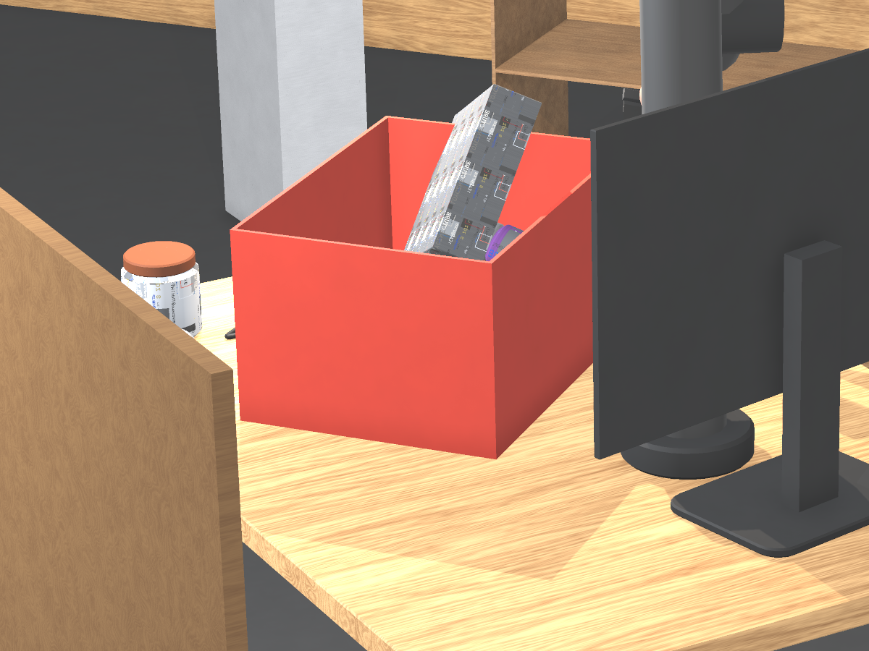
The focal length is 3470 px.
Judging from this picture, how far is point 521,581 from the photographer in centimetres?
336.0

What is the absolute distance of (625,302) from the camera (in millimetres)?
3265

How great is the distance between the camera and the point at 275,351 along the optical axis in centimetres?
369.3

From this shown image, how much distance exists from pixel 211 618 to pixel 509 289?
0.733 m

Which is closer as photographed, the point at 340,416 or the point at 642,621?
the point at 642,621

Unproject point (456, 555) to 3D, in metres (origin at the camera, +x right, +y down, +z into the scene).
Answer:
(0.022, 0.227, 3.419)

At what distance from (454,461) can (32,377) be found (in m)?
0.538

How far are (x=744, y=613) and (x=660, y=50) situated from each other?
1.926ft

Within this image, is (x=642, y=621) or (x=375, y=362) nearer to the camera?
(x=642, y=621)

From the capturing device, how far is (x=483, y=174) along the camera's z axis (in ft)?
12.217

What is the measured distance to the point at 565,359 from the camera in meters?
3.784

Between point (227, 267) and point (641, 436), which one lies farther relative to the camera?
point (227, 267)

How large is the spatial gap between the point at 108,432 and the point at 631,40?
2217 millimetres

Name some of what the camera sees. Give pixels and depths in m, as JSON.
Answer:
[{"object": "box", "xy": [474, 175], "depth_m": 3.722}, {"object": "monitor", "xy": [739, 290], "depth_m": 3.359}]

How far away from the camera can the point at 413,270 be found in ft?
11.772

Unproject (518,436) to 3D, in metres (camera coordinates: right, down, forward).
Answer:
(0.090, 0.118, 3.682)

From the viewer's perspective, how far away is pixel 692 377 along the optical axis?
3.352 metres

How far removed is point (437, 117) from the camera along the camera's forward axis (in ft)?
23.988
